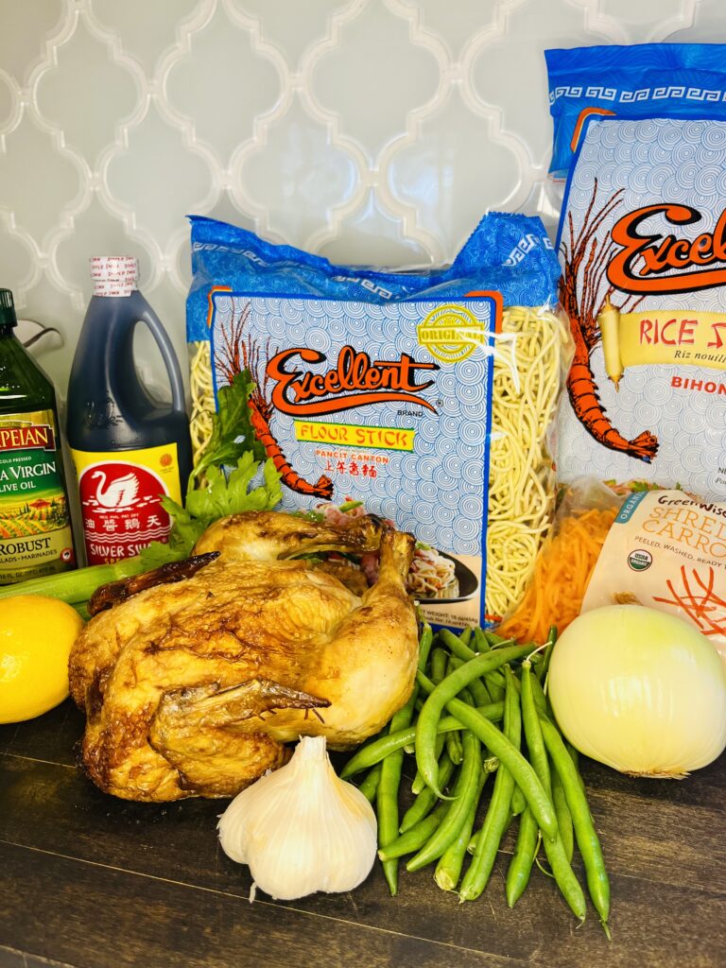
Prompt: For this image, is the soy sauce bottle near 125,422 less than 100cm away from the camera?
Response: yes

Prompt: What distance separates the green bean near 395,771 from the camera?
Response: Close to 64.4cm.

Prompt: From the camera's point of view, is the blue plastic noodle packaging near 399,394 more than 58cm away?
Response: yes

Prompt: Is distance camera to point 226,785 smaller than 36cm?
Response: no

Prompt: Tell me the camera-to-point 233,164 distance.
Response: Close to 79.9cm.

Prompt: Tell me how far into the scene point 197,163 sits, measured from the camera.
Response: The depth is 80.7cm.

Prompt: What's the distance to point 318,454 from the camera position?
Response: Its depth is about 75.9cm.

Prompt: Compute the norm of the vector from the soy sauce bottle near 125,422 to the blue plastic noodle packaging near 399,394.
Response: roughly 18.0cm

